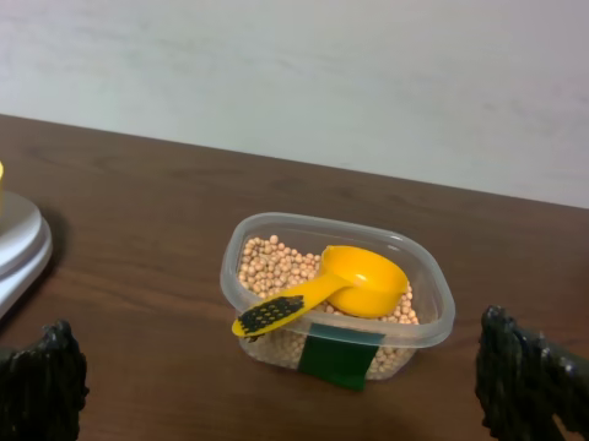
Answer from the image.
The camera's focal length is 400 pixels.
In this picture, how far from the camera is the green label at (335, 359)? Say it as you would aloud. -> Twenty-seven centimetres
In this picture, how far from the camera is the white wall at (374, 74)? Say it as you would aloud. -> Fifty-seven centimetres
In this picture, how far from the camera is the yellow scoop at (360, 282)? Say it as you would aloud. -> Twenty-nine centimetres
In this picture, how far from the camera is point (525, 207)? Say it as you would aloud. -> Sixty-four centimetres
